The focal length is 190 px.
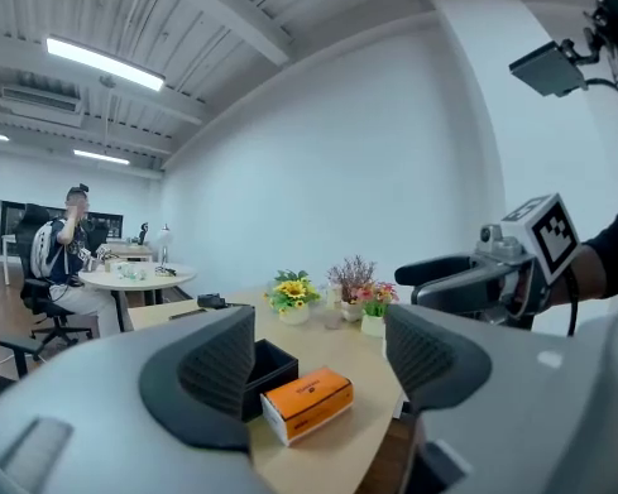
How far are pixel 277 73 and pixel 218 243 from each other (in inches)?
79.55

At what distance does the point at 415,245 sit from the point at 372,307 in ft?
1.81

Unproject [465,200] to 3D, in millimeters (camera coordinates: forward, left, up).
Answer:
(818, -844, 227)

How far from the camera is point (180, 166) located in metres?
3.19

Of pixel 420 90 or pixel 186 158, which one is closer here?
pixel 420 90

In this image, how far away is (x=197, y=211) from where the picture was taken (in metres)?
2.60

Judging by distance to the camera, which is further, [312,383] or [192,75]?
[192,75]

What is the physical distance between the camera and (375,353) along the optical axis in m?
0.56

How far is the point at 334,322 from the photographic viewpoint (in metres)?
0.78

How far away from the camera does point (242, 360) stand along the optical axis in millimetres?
83

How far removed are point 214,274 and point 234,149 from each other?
1.57 m

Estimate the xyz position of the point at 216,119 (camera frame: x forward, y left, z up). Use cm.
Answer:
(215.8, 132.3, 172.7)

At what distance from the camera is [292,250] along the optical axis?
5.060 feet

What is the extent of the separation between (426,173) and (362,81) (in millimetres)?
877

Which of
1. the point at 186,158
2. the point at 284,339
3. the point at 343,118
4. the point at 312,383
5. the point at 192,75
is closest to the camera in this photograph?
the point at 312,383

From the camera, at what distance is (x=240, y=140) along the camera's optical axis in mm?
1920

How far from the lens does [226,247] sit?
2125 millimetres

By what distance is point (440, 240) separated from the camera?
3.034ft

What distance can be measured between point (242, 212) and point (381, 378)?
1.86m

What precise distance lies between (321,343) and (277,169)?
1438 mm

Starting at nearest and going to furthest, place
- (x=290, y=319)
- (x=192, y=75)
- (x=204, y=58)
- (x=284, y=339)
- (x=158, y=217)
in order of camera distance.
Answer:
(x=284, y=339)
(x=290, y=319)
(x=204, y=58)
(x=192, y=75)
(x=158, y=217)

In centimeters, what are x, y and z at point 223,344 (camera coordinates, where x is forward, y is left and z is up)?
(7.1, 3.4, -3.9)

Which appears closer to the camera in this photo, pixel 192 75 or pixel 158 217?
pixel 192 75
